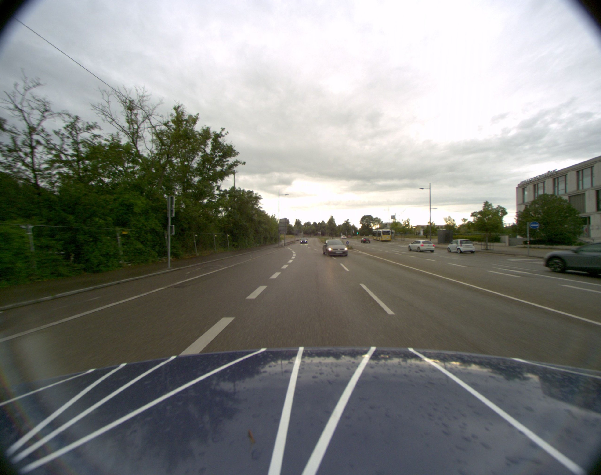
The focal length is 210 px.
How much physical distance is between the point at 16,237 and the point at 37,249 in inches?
46.5

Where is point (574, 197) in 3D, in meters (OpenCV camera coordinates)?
(46.99, -6.77, 36.35)

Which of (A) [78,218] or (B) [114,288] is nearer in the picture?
(B) [114,288]

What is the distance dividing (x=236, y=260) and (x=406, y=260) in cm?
1279

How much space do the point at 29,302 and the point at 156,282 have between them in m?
3.27

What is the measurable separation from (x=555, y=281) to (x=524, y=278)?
900 mm

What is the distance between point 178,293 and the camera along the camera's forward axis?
23.1 ft

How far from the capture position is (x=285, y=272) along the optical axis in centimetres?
1073

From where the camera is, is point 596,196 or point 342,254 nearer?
point 342,254

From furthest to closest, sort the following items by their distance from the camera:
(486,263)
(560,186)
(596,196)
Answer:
(560,186) → (596,196) → (486,263)

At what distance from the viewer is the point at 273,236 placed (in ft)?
163

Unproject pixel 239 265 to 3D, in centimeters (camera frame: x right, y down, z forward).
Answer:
(-400, 184, 1387)

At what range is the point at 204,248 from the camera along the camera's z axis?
21765mm

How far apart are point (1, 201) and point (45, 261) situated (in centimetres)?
388

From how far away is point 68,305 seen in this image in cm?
572

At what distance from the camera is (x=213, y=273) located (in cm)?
1084

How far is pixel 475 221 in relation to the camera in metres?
26.5

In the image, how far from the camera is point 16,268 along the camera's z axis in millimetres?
7041

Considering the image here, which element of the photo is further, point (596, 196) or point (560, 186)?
point (560, 186)

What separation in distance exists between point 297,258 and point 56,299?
13702mm

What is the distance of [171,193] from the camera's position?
51.7 ft

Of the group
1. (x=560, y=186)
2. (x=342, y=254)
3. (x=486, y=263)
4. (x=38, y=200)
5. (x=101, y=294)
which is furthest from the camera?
(x=560, y=186)

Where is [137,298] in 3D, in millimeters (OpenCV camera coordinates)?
(-4894, 1827, 6404)
